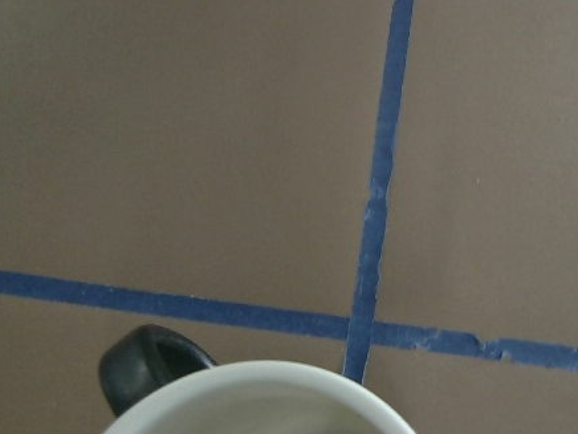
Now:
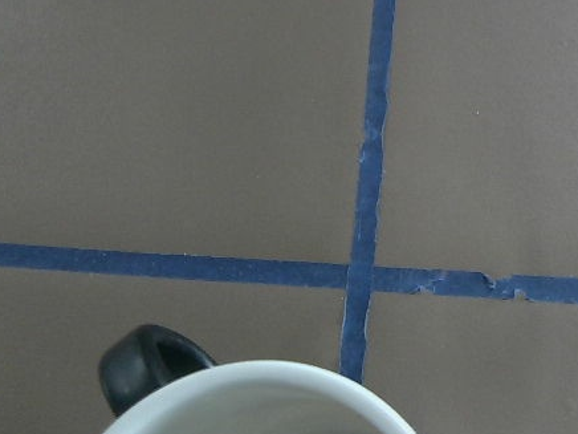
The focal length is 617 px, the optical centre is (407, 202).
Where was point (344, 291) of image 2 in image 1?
[344, 342]
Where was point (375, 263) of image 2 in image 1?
[375, 318]
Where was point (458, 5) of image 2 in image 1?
[465, 72]
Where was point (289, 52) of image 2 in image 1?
[302, 102]
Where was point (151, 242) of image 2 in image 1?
[159, 281]
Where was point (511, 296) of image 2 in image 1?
[498, 358]
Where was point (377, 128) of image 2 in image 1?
[382, 186]
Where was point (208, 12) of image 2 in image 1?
[223, 53]
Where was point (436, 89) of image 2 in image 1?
[441, 153]
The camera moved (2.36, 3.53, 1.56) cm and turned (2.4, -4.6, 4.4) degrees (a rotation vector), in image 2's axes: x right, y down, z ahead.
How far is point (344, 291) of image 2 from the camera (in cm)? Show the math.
Same point in image 1: (344, 342)
Lens distortion: small
Corrected for the turn = (344, 342) rotated by (-2.4, 4.6, -4.4) degrees = (405, 371)
Shift in y = 371 - 291 = 80 px
Pixels from centre = 371 - 202 = 169 px
Depth = (focal length * move down - pixels from centre * move ahead) / shift = (617 * 3.53 - 169 * 1.56) / 80 = (2178.01 - 263.64) / 80 = 1914.37 / 80 = 23.9 cm
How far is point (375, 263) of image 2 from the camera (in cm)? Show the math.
Same point in image 1: (375, 318)
Lens distortion: small
Corrected for the turn = (375, 318) rotated by (-2.4, 4.6, -4.4) degrees = (435, 345)
Shift in y = 345 - 263 = 82 px
Pixels from centre = 345 - 202 = 143 px
Depth = (focal length * move down - pixels from centre * move ahead) / shift = (617 * 3.53 - 143 * 1.56) / 82 = (2178.01 - 223.08) / 82 = 1954.93 / 82 = 23.8 cm
